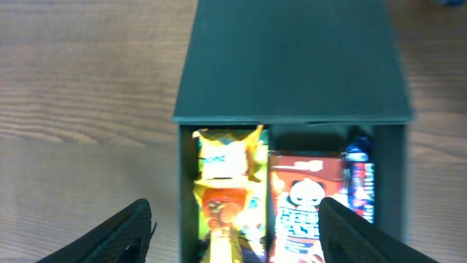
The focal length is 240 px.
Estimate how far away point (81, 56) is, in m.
0.334
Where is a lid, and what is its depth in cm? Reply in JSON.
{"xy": [292, 63], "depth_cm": 21.9}
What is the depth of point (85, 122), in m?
0.335
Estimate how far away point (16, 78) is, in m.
0.358
